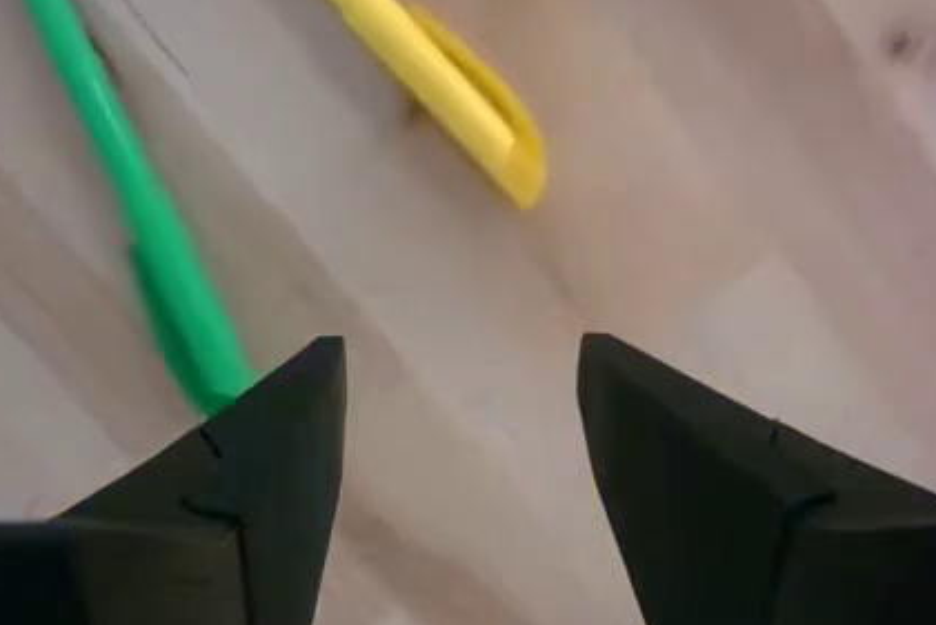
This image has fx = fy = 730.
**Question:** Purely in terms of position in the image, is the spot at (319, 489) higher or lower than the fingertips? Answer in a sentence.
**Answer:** In the image, the spot at (319, 489) appears lower than the fingertips.

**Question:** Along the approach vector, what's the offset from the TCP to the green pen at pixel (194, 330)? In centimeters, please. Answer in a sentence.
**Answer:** Along the gripper's pointing direction, the green pen at pixel (194, 330) lies ahead of the fingertips by 5.8 cm.

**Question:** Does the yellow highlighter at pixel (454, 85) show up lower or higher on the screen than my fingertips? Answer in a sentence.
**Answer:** In the picture, the yellow highlighter at pixel (454, 85) appears higher than the fingertips.

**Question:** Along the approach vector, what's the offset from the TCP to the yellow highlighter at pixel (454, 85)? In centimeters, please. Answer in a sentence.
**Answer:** Along the gripper's pointing direction, the yellow highlighter at pixel (454, 85) lies ahead of the fingertips by 7.2 cm.

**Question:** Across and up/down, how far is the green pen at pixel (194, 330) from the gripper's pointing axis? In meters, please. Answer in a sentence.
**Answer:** To line the gripper up with the green pen at pixel (194, 330) in its own frame, it should move 0.062 m left and 0.021 m down.

